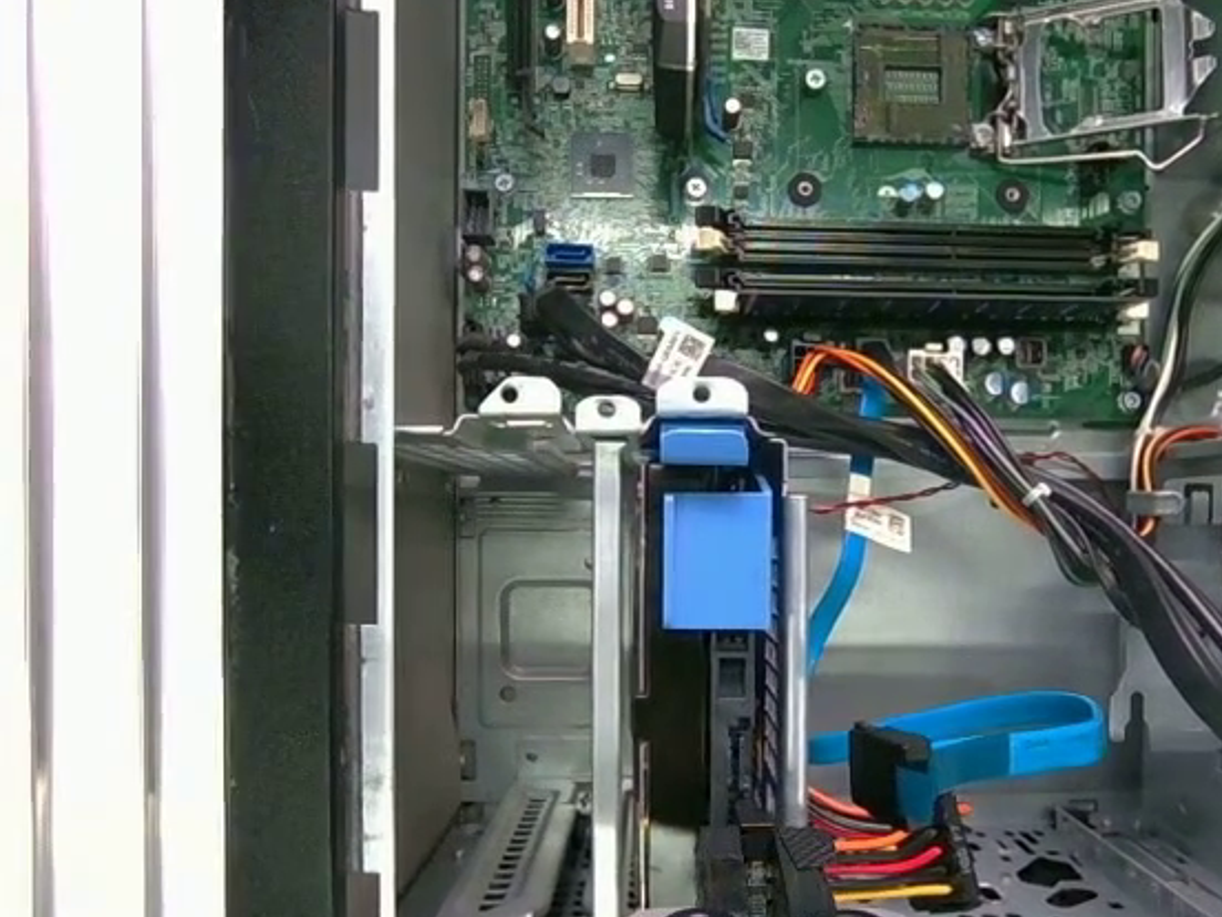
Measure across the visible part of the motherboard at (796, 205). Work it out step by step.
Physical size ≈ 24.3 cm
Endpoints: (463, 205), (1145, 205)
Size in pixels = 1145 - 463 = 682 px
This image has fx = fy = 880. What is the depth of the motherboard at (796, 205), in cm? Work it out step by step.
Distance = focal length * physical size / size in pixels = 880 * 24.3 / 682 = 31.4 cm
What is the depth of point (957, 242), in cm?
30.8
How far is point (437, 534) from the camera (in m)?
0.284
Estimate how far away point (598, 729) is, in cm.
17.1
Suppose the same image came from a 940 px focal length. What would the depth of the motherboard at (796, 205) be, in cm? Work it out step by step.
Distance = focal length * physical size / size in pixels = 940 * 24.3 / 682 = 33.5 cm
